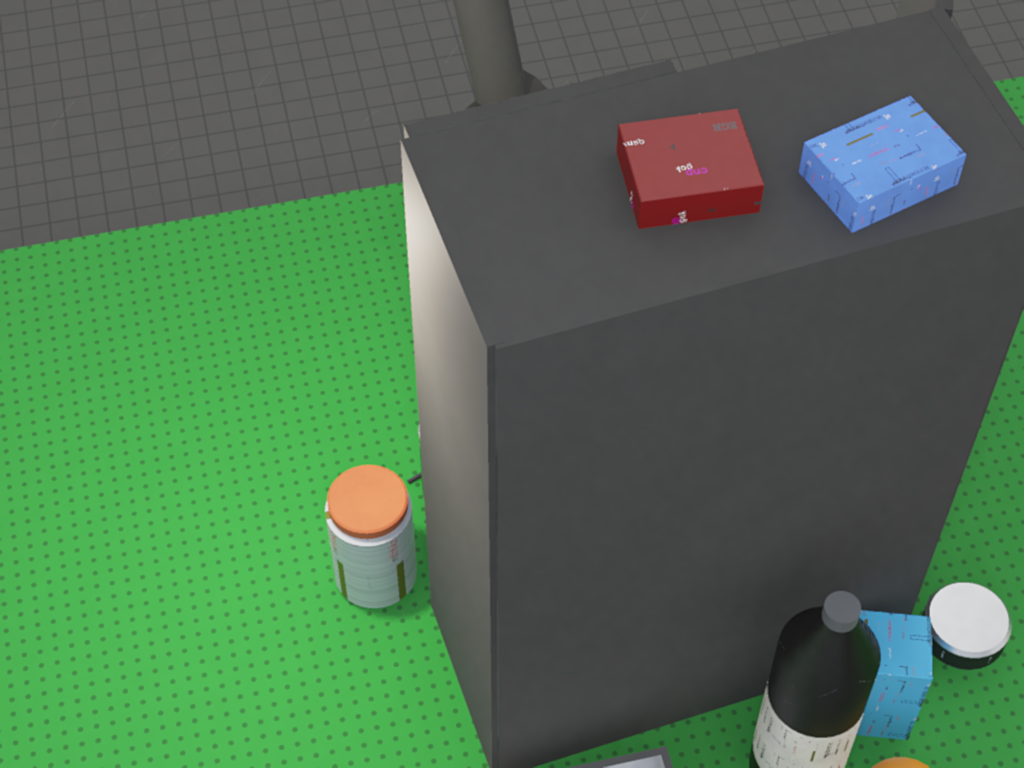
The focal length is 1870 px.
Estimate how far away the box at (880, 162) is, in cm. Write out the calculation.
Real size ≈ 9.7 cm
Opposite edges: (817, 192), (945, 133)
Size in pixels = √((945 − 817)² + (192 − 133)²) = 141 px
Depth = focal length × real size / size in pixels = 1870 × 9.7 / 141 = 128.6 cm
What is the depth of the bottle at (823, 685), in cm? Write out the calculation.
Real size ≈ 8.6 cm
Opposite edges: (770, 672), (868, 697)
Size in pixels = √((868 − 770)² + (697 − 672)²) = 101 px
Depth = focal length × real size / size in pixels = 1870 × 8.6 / 101 = 159.2 cm
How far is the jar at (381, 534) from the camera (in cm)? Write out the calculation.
Real size ≈ 8.1 cm
Opposite edges: (329, 540), (413, 532)
Size in pixels = √((413 − 329)² + (540 − 532)²) = 84 px
Depth = focal length × real size / size in pixels = 1870 × 8.1 / 84 = 180.3 cm
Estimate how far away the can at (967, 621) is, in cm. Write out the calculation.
Real size ≈ 8.9 cm
Opposite edges: (957, 581), (980, 668)
Size in pixels = √((980 − 957)² + (668 − 581)²) = 90 px
Depth = focal length × real size / size in pixels = 1870 × 8.9 / 90 = 184.9 cm
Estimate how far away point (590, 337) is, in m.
1.247
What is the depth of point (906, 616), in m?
1.731
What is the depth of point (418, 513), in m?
1.947
